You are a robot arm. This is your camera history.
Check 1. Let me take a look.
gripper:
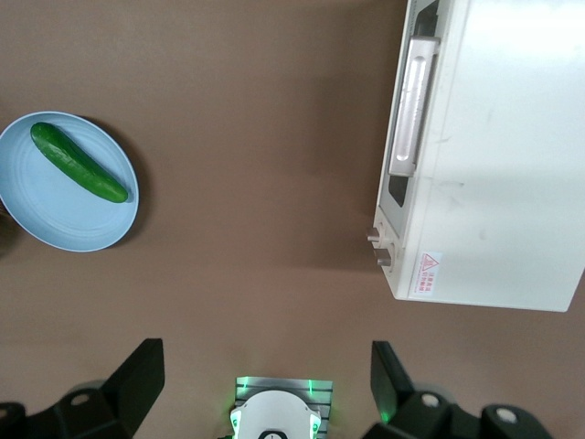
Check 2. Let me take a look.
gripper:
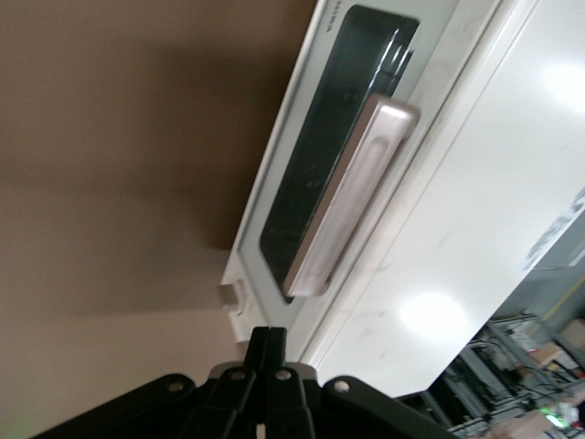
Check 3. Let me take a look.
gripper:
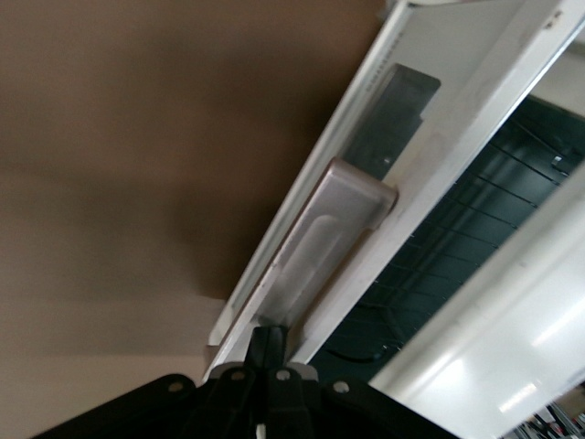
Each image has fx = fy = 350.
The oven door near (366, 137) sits 25.2 centimetres from the camera.
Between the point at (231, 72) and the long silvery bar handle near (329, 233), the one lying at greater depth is the point at (231, 72).
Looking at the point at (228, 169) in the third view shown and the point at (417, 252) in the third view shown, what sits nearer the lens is the point at (228, 169) in the third view shown.
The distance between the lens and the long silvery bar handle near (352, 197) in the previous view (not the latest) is 19.9 centimetres.
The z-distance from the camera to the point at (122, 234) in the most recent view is 30.1 centimetres.
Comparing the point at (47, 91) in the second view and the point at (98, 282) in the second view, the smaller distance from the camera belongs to the point at (47, 91) in the second view.
